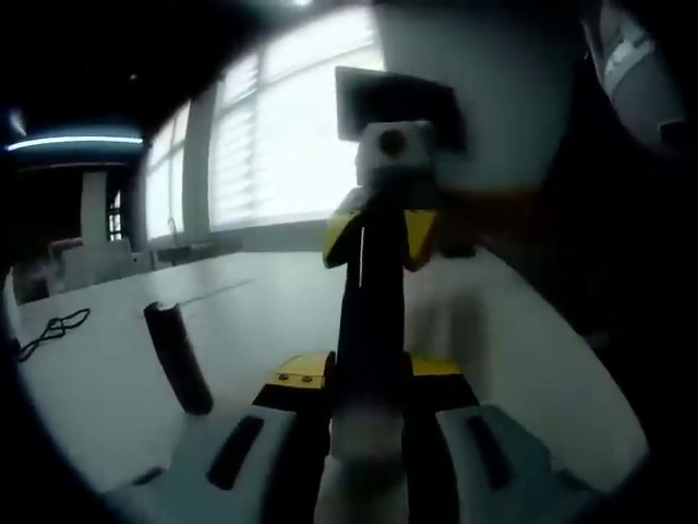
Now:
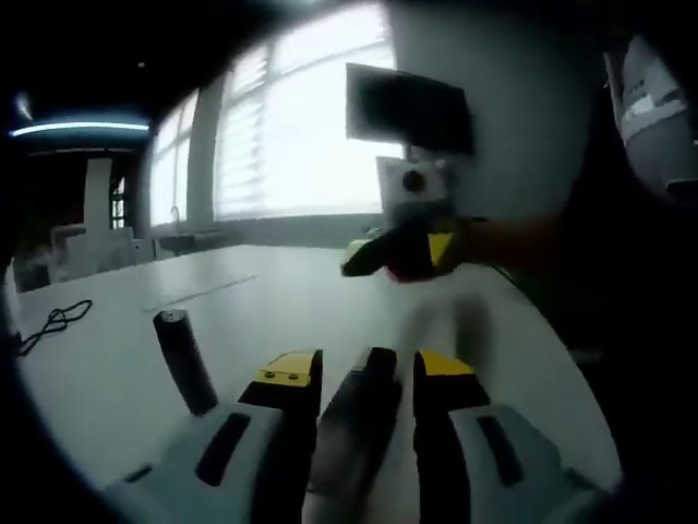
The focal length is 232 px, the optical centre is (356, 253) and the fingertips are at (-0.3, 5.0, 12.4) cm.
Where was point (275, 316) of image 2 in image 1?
[273, 315]
